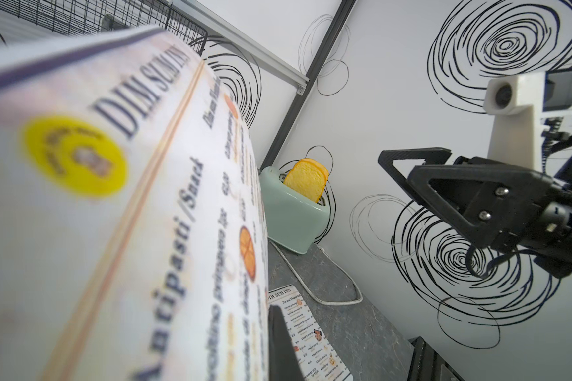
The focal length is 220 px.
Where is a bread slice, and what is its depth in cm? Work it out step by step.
Position in the image: (307, 178)
Endpoints: (292, 168), (324, 187)
Apparent size = √((324 − 292)² + (187 − 168)²) = 37 px
Physical size ≈ 10.0 cm
Distance = focal length × physical size / apparent size = 220 × 10.0 / 37 = 59.5 cm
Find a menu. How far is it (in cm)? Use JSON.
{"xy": [320, 363], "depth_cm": 43.0}
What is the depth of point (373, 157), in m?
0.710
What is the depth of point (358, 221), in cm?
74.0
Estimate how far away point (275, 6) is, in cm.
60.3
